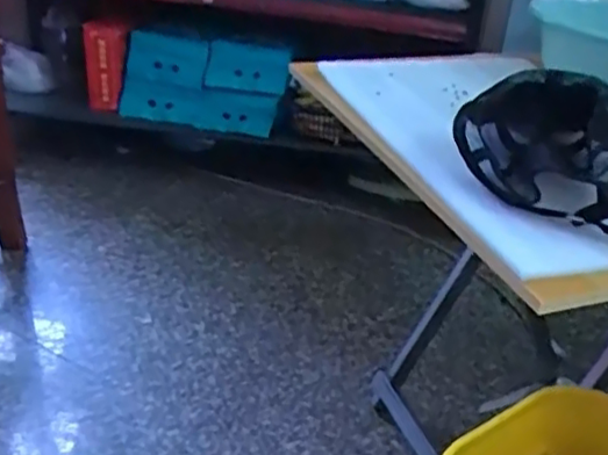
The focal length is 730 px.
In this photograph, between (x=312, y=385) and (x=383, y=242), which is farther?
(x=383, y=242)

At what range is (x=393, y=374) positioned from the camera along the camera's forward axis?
1.154 m

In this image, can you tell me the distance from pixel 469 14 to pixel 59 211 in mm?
1018

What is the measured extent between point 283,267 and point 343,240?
0.528 feet

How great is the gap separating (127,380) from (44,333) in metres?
0.185

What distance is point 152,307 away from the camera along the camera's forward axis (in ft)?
4.492

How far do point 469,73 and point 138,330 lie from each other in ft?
2.385

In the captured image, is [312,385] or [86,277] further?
[86,277]

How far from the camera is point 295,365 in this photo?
1.272 meters

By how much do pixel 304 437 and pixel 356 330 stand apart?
28.0 centimetres

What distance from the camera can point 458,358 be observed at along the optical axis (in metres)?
1.378

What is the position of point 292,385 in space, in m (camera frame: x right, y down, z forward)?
(-0.019, 0.264, 1.220)

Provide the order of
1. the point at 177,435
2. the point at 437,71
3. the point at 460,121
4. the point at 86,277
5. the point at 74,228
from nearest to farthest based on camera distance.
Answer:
1. the point at 460,121
2. the point at 437,71
3. the point at 177,435
4. the point at 86,277
5. the point at 74,228

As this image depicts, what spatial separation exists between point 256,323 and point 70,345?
0.331 metres

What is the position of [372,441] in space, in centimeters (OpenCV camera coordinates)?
(10.3, 32.3, 109.9)

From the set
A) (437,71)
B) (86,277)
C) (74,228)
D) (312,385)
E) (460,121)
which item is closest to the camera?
(460,121)

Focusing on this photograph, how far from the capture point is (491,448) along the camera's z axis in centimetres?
62.6

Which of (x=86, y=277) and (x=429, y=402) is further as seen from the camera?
(x=86, y=277)

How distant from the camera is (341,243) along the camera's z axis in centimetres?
162.4

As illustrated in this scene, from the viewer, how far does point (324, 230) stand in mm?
1666

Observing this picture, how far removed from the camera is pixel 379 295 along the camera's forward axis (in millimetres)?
1545

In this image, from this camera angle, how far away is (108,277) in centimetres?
144.3

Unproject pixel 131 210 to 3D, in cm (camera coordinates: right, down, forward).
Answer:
(-38.8, -3.8, 167.2)
